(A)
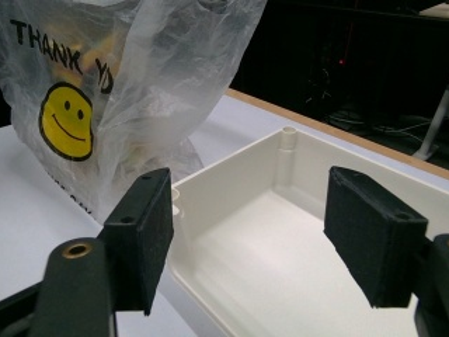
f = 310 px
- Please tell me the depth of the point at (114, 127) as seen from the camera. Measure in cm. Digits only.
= 28
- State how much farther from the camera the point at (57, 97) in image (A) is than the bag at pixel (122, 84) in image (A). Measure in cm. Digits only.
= 10
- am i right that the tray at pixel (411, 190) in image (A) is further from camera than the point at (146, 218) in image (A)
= Yep.
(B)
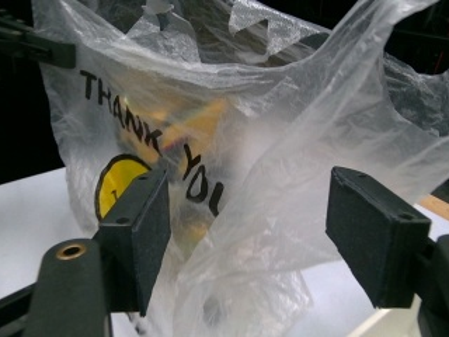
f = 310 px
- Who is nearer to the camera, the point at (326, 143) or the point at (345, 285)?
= point at (326, 143)
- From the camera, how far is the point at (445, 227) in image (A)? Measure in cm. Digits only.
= 28
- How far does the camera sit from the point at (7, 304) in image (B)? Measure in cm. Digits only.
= 6
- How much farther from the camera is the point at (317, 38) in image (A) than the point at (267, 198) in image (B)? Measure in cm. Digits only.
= 145
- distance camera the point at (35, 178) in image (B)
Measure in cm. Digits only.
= 45
